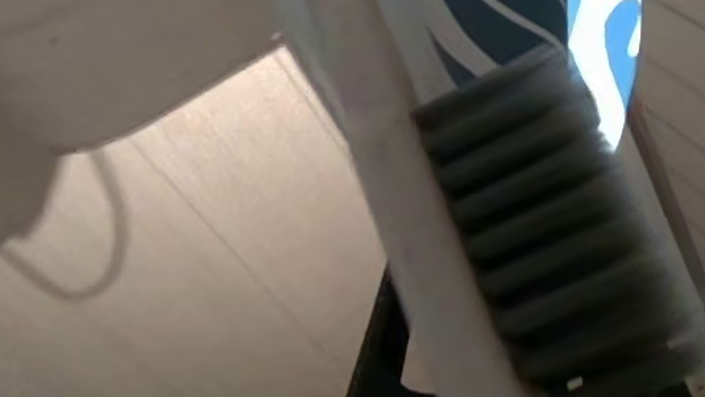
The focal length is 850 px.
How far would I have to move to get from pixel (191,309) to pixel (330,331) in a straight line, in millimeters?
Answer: 200 millimeters.
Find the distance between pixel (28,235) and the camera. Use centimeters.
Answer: 105.9 centimeters.
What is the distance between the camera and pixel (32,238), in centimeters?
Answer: 106.3 centimeters.
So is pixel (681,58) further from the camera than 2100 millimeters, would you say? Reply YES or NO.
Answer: NO.
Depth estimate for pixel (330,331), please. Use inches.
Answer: 48.6 inches.
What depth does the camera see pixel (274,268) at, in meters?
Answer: 1.163 meters.
